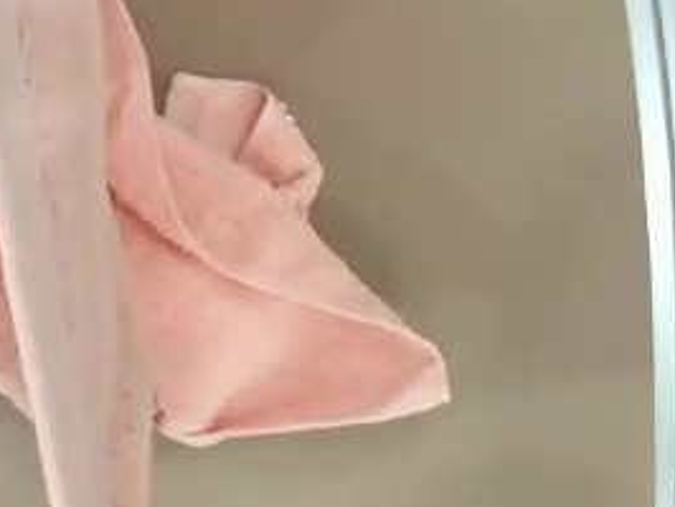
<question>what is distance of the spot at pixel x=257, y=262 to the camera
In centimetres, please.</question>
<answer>Close to 49.3 centimetres.</answer>
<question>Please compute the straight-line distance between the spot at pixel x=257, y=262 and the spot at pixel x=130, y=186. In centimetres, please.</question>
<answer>They're about 8.4 centimetres apart.</answer>
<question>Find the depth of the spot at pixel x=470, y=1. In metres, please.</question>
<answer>About 0.529 metres from the camera.</answer>
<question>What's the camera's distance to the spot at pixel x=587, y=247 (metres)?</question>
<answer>Roughly 0.543 metres from the viewpoint.</answer>
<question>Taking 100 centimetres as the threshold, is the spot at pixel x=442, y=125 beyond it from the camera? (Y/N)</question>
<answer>N</answer>
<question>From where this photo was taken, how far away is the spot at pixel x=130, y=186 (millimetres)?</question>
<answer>Depth: 503 millimetres.</answer>
